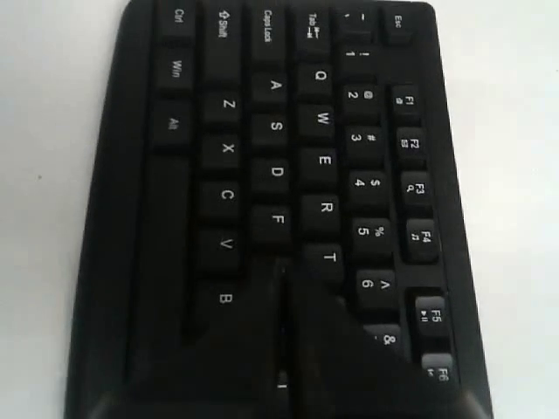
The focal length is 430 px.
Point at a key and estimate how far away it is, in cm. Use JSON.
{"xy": [171, 118], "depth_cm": 16.9}
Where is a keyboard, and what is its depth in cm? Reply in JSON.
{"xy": [272, 128], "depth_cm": 17.1}
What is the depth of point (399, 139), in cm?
17.3
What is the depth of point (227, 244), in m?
0.156
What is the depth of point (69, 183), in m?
0.176
